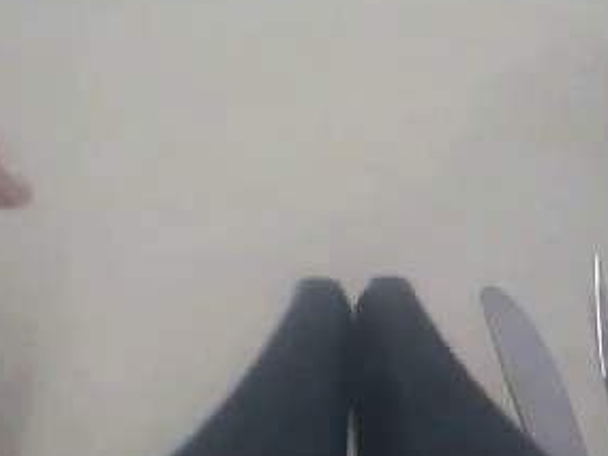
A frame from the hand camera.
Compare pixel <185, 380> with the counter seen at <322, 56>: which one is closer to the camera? Pixel <185, 380>.
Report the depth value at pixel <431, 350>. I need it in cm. 9.5 centimeters.
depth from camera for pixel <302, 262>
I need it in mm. 412 millimeters.
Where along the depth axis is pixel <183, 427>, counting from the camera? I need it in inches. 14.0 inches.
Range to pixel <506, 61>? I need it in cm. 51.8 centimeters.
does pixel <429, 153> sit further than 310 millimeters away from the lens Yes.
